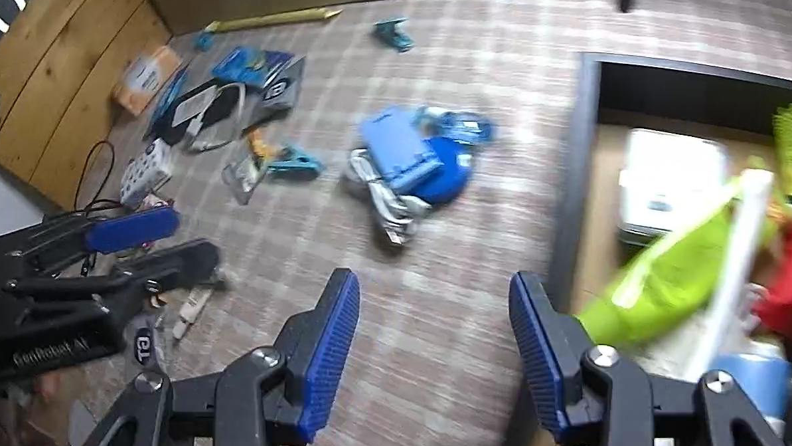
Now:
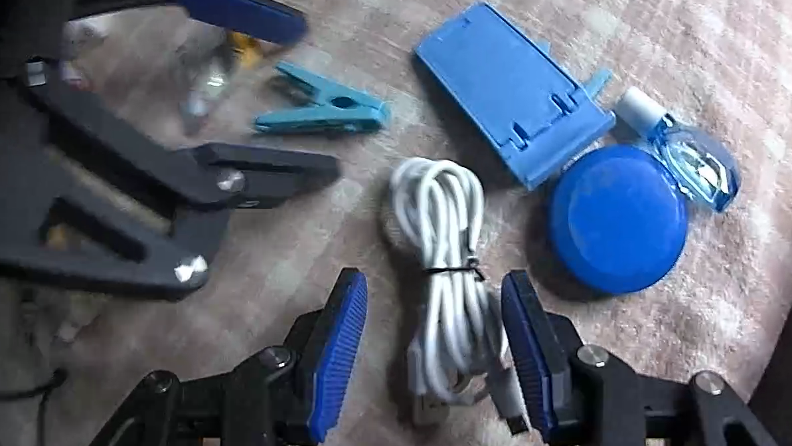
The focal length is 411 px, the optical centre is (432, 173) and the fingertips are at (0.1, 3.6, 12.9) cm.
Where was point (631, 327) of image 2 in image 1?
[460, 207]
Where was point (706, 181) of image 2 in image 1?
[470, 130]
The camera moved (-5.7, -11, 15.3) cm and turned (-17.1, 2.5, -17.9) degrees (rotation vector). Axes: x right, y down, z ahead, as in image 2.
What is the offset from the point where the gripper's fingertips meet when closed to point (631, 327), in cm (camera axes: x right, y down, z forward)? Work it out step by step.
In image 1: (460, 207)
Lens distortion: too large to triangulate
Depth by eye ≈ 12.3 cm
Right of the camera ≈ 6.9 cm
Down from the camera ≈ 5.3 cm
Offset = (right, down, depth) - fingertips = (6.9, 5.3, 12.3) - (0.1, 3.6, 12.9) = (6.8, 1.7, -0.6) cm
Would the fingertips close on that exact spot? no
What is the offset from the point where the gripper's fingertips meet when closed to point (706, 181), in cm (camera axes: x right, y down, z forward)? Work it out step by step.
In image 1: (470, 130)
Lens distortion: too large to triangulate
Depth by eye ≈ 12.0 cm
Right of the camera ≈ 9.5 cm
Down from the camera ≈ 0.3 cm
Offset = (right, down, depth) - fingertips = (9.5, 0.3, 12.0) - (0.1, 3.6, 12.9) = (9.4, -3.3, -0.9) cm
Would the fingertips close on that exact spot? no
